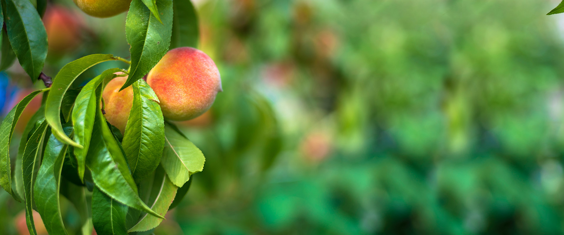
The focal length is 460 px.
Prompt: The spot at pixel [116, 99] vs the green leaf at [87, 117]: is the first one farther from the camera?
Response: yes

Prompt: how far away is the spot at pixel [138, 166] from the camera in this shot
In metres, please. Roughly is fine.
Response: 0.43m or so.

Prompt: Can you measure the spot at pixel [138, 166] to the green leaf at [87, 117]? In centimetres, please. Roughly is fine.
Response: 7cm or so.

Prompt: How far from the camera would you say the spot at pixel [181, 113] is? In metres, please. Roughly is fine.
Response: That's 0.49m.

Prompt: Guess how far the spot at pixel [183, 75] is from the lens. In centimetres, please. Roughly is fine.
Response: Looks like 49cm.

